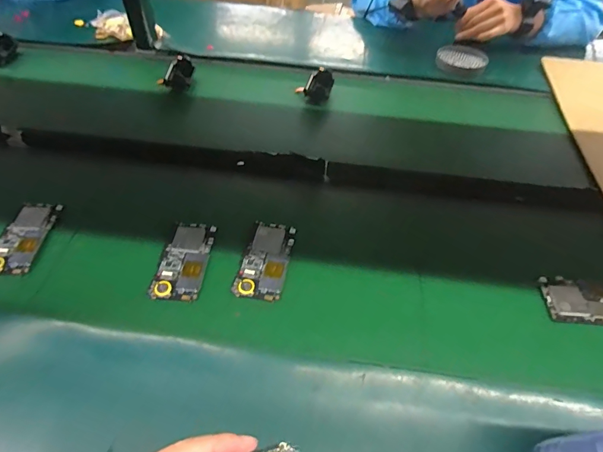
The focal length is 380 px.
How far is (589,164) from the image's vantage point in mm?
686

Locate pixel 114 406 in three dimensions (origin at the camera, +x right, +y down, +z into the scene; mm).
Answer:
(-201, 193, 405)

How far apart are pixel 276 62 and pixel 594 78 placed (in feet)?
2.396

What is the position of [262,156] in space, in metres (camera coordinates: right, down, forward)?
(-0.067, -0.120, 0.651)

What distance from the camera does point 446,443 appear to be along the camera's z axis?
15.59 inches

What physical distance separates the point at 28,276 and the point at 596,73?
1199mm

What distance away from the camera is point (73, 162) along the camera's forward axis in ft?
2.249

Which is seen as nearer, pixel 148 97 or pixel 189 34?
pixel 148 97

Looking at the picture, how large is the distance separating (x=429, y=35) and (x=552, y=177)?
0.554 metres

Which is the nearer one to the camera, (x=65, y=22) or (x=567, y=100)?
(x=567, y=100)

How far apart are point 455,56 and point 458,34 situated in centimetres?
5.6

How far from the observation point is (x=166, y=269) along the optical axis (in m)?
0.511

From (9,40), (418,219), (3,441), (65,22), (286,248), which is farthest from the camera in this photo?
(65,22)

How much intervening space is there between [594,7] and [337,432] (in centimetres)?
114.5

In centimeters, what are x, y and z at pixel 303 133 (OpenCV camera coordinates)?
(0.4, -19.6, 80.4)

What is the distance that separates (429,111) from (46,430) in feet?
2.723

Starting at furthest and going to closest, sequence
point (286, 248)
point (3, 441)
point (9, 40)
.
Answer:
point (9, 40) → point (286, 248) → point (3, 441)

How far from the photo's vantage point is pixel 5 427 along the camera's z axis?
385 millimetres

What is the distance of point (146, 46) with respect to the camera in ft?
2.818

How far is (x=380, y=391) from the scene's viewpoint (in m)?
0.411

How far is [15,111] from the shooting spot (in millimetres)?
806

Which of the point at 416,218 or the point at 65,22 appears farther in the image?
the point at 65,22

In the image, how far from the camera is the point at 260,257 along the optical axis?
52.9cm
